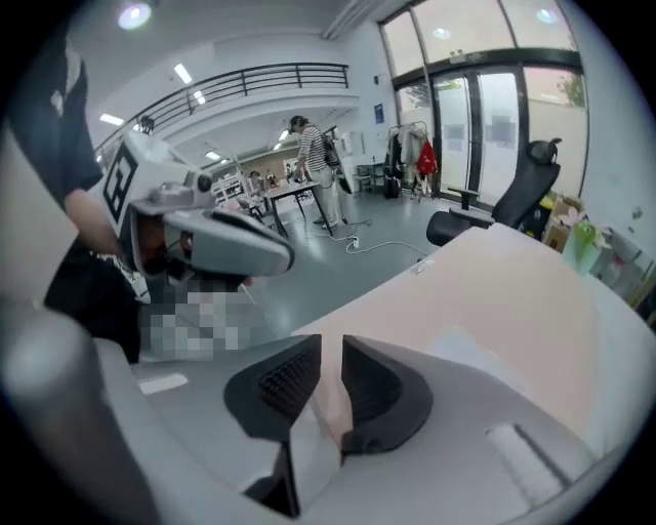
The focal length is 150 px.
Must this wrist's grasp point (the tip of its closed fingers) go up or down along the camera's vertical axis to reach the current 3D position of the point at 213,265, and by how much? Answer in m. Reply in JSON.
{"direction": "up", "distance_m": 0.048}

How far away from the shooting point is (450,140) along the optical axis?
1857 millimetres

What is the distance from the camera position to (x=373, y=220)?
87.46 inches

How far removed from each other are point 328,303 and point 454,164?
10.095 ft

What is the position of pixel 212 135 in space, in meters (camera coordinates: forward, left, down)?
(2.836, 3.182, -3.305)

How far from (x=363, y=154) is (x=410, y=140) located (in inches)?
70.45

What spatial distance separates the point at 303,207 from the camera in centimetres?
354.7

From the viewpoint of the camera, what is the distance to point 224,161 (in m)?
3.913

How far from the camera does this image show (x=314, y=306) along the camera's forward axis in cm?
119.4

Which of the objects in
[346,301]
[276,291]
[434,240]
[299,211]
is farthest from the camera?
[299,211]

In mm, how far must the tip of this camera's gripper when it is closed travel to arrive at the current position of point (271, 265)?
63

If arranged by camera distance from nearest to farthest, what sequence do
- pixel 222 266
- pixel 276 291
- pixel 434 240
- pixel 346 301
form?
pixel 222 266
pixel 434 240
pixel 346 301
pixel 276 291

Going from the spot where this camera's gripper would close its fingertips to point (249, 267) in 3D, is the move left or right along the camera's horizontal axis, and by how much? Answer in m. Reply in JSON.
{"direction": "left", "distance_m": 0.056}

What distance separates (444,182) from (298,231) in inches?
112.09

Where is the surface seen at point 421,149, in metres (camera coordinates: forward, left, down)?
(2.066, -1.534, -1.867)

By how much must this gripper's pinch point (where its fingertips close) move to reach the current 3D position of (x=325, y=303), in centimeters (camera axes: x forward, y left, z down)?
(109.1, 4.0, 29.7)

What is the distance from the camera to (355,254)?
162.7 cm

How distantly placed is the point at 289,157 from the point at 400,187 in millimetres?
4066

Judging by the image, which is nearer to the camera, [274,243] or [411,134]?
[274,243]

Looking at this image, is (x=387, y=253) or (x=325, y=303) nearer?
(x=325, y=303)

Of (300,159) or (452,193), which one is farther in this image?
(452,193)

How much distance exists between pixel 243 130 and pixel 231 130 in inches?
15.43

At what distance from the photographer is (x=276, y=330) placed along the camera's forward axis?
3.490 feet

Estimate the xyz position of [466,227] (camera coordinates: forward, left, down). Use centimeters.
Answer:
(77.5, -85.2, -20.1)

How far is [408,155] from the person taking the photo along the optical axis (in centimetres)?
225.2

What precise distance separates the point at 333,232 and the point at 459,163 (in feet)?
8.252

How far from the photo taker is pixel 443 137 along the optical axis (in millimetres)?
1933
